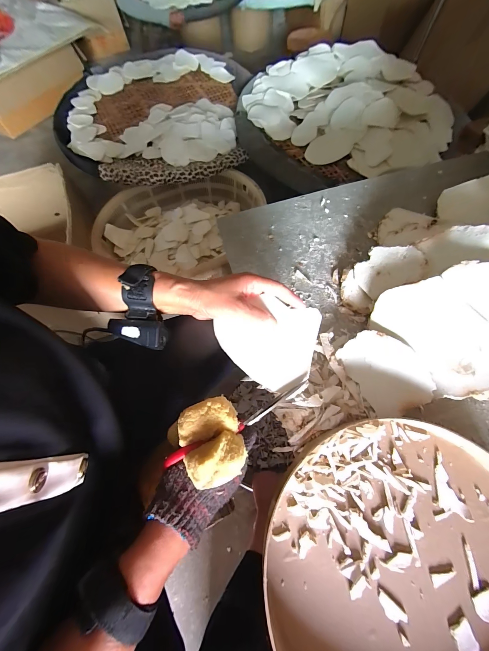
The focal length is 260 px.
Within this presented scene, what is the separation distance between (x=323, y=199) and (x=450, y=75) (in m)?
1.42

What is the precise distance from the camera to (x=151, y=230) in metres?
0.94

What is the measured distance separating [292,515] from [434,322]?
0.986 ft

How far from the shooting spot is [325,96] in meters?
1.00

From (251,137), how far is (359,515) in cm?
120.0

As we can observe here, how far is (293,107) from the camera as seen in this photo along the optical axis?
1.05 metres

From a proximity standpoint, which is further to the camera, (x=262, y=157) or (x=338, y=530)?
(x=262, y=157)

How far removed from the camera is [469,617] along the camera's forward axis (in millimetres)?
265

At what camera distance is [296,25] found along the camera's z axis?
1.59 metres

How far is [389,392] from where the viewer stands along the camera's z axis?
1.145ft

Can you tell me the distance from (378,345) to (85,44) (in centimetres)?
282.6

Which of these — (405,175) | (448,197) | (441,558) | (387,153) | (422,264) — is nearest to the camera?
(441,558)

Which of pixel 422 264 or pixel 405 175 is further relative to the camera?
pixel 405 175

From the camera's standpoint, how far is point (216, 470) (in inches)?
9.17

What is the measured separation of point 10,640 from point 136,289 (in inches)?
11.03

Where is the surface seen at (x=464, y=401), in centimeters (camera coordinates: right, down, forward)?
(29.9, 10.3, 35.1)

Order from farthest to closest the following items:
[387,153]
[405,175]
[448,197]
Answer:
[387,153], [405,175], [448,197]

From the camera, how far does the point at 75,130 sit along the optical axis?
1.09 meters

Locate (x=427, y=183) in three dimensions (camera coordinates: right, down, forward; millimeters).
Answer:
(356, -276, 501)

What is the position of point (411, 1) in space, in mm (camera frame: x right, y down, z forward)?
(729, -1419, 1130)

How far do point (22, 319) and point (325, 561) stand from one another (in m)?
0.39

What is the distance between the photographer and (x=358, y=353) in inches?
14.27

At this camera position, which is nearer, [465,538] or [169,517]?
[169,517]
